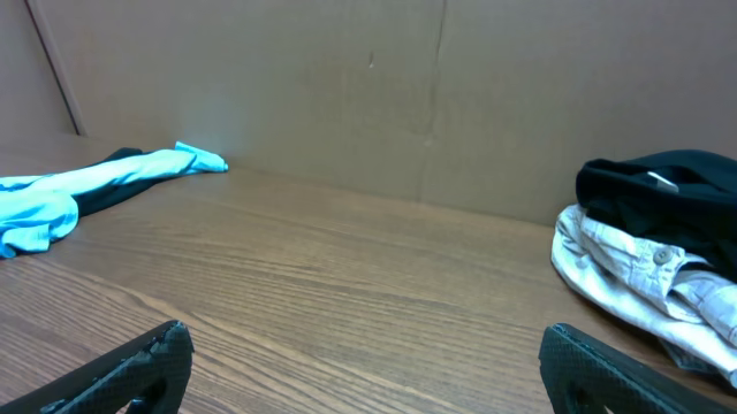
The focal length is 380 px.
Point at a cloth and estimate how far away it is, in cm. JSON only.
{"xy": [613, 265], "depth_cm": 38.3}
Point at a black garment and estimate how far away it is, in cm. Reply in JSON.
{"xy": [686, 219], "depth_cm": 33.2}
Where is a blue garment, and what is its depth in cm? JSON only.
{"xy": [39, 211], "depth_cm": 49.0}
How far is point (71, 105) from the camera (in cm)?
85.3
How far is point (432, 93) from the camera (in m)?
0.56
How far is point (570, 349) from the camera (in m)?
0.08
